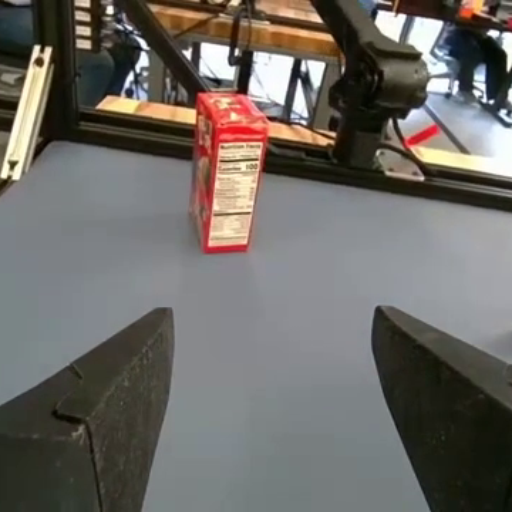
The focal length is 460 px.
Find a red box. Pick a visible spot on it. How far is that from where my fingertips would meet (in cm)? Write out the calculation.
Where the fingertips would meet: pixel (285, 331), depth: about 10.9 cm
Red box: pixel (232, 123), depth: about 34.7 cm
Forward = object depth - fingertip depth = 34.7 - 10.9 = 23.8 cm
Right of the fingertips: about -1.7 cm
Down from the fingertips: about -11.6 cm
Distance = sqrt(forward^2 + right^2 + down^2) = sqrt(23.8^2 + (-1.7)^2 + (-11.6)^2) = 26.5 cm
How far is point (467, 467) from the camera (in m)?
0.073
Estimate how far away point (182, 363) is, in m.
0.305
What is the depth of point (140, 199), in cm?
47.0
